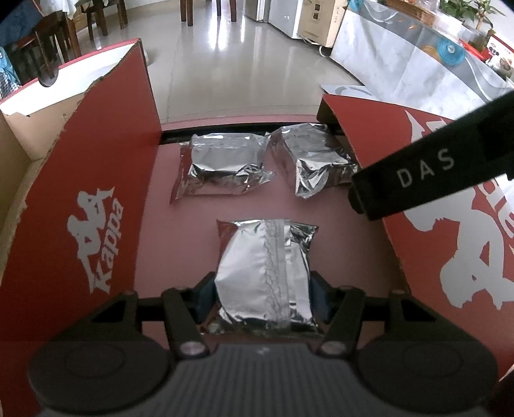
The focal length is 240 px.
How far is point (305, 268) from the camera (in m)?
0.14
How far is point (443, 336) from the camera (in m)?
0.05
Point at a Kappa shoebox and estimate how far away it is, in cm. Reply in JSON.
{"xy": [454, 243], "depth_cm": 15.1}
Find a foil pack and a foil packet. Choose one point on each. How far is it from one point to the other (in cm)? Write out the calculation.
Foil pack: at (263, 275), depth ≈ 13.6 cm
Foil packet: at (313, 159), depth ≈ 19.7 cm
Gap across the image ≈ 9.4 cm
Depth gap = 19.7 - 13.6 = 6.1 cm
Distance = √(gap across the image² + depth gap²) = √(9.4² + 6.1²) = 11.2 cm
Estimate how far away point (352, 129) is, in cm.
20.7
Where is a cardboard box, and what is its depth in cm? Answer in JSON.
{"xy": [79, 142], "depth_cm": 9.1}
